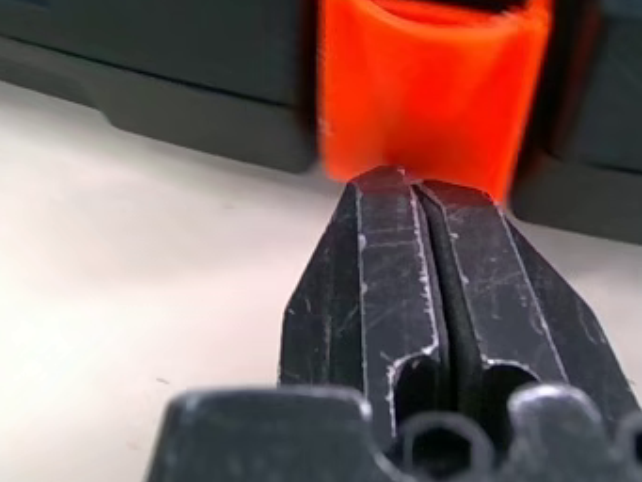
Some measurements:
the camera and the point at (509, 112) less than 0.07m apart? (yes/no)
No.
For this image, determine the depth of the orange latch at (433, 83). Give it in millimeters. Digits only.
93
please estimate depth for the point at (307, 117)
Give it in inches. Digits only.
4.6
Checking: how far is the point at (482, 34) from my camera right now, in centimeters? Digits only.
8.7
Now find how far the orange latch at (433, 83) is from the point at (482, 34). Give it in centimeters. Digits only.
0.9
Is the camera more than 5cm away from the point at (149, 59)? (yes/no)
Yes.
